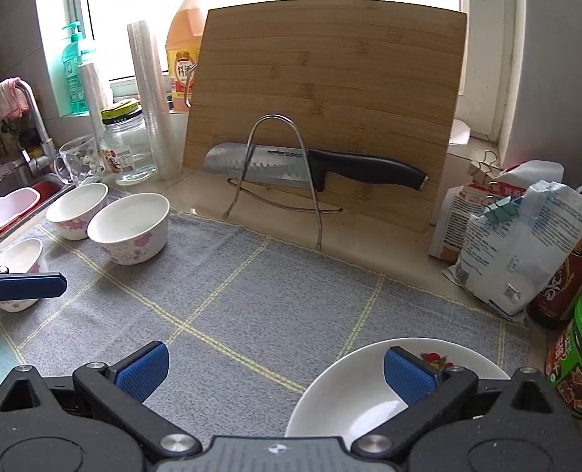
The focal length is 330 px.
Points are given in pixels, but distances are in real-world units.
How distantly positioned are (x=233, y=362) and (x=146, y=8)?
855 mm

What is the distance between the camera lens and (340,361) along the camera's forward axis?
0.735 feet

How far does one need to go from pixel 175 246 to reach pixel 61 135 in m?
0.808

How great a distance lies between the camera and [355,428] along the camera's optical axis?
8.30 inches

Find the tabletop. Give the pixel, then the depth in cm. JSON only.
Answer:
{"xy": [401, 248], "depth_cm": 39.7}

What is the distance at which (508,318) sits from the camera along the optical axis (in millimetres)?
287

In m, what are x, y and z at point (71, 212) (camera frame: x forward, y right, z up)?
(0.467, -0.362, 0.047)

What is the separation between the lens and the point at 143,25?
419mm

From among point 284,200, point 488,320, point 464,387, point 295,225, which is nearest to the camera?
point 464,387

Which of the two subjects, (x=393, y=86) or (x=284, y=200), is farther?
(x=284, y=200)

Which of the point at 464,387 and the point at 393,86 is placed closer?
the point at 464,387

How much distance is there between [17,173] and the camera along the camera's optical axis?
2.872 feet

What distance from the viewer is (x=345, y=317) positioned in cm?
31.6

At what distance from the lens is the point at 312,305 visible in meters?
0.330

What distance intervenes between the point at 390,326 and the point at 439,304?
0.210 feet

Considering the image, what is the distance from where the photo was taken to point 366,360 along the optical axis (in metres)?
0.232

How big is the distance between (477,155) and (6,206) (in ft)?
3.252

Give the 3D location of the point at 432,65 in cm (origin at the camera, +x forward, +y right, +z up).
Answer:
(29.4, 14.8, 18.1)
